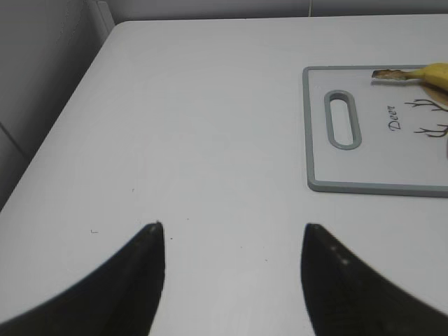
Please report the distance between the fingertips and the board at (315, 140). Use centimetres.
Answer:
34.6 centimetres
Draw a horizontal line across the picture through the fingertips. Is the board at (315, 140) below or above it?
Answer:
above
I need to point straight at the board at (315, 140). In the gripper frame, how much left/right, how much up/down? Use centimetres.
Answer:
11.1 centimetres to the right, 6.4 centimetres down
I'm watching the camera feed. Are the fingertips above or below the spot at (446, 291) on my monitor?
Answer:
above
